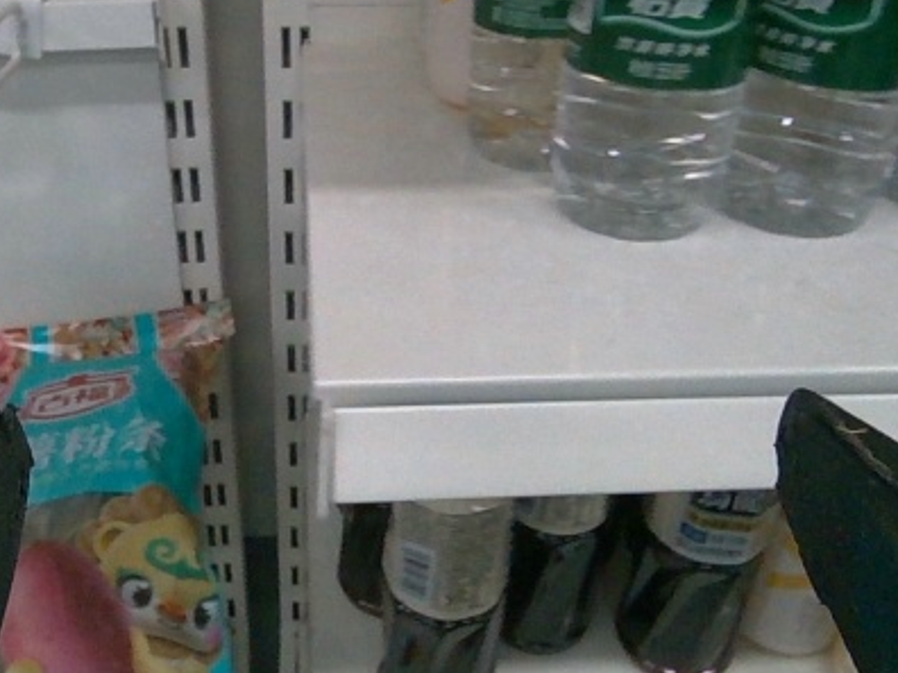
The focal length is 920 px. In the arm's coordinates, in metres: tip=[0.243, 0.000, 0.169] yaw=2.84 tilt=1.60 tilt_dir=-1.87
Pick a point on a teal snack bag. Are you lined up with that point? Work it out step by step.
Teal snack bag: pixel (114, 542)
Where the gripper would land if it went straight down: below the image
Error right in the image ≈ -0.117 m
Error up in the image ≈ 0.259 m
Image right, in the arm's axes = (cos(yaw), sin(yaw)) = (cos(2.84), sin(2.84)) = (-0.955, 0.297)
Image up, in the arm's axes = (-sin(yaw), cos(yaw)) = (-0.297, -0.955)
Move = error right × image right + error up × image up = -0.117 × (-0.955, 0.297) + 0.259 × (-0.297, -0.955) = (0.035, -0.282) m
Target = tip + move = (0.243, 0.000) + (0.035, -0.282) = (0.278, -0.282) m
Length of the move = √(0.035² + (-0.282)²) = 0.284 m
Lined up (within 0.02 m)? 0.284 ≥ 0.02, so no
